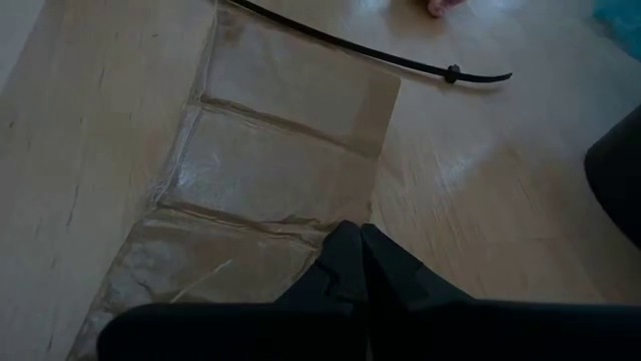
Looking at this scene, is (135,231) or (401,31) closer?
(135,231)

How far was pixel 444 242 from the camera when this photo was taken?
12.4cm

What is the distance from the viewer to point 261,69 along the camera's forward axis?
14.9 cm

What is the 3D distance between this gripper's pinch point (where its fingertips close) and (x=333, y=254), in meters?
0.03

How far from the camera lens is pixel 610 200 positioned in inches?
6.18

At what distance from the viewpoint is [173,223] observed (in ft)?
0.33

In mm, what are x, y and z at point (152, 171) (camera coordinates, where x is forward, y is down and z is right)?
(109, -3, -57)

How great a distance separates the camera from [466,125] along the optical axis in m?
0.17

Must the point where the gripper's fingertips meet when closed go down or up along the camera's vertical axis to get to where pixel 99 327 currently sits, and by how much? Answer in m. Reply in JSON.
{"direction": "down", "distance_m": 0.019}

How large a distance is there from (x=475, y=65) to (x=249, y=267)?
0.18m

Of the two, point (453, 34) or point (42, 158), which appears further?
point (453, 34)

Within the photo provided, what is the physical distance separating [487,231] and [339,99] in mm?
85

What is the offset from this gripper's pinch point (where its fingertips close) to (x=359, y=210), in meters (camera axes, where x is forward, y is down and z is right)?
(0.012, -0.008, 0.003)

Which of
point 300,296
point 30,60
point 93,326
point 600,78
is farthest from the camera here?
point 600,78

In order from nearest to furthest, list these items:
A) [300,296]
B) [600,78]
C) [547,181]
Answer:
1. [300,296]
2. [547,181]
3. [600,78]

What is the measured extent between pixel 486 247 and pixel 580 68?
0.664 feet

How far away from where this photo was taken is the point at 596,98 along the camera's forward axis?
22.1 cm

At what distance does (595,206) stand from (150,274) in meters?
0.20

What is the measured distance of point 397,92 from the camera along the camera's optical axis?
0.17 metres

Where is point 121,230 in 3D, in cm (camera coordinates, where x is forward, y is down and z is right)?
(9.7, 1.4, -6.0)

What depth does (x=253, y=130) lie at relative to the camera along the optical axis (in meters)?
0.13

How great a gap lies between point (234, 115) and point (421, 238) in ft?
0.29

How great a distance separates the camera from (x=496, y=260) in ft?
0.41

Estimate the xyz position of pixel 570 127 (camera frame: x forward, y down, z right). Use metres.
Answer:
(0.192, -0.032, 0.147)

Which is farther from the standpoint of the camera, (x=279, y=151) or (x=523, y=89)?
(x=523, y=89)

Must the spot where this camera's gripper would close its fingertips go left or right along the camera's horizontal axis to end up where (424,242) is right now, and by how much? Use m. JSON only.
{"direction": "right", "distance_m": 0.027}

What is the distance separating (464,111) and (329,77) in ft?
0.24
